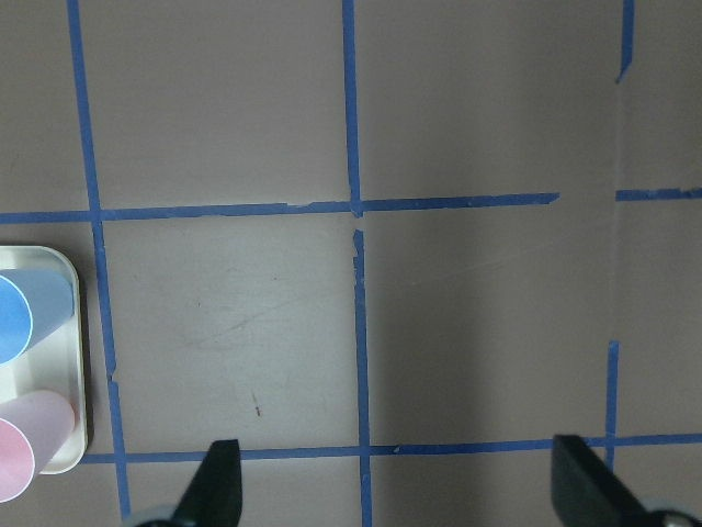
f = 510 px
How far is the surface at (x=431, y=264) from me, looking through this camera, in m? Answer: I'd estimate 0.469 metres.
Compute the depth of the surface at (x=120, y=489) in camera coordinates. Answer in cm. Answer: Maybe 50.0 centimetres.
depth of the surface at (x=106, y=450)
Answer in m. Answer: Somewhere near 0.496 metres.
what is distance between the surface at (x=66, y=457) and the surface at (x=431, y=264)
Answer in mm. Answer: Close to 392 millimetres.
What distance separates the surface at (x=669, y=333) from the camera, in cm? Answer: Maybe 47.8 centimetres.
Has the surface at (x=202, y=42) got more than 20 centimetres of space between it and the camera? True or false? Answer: True
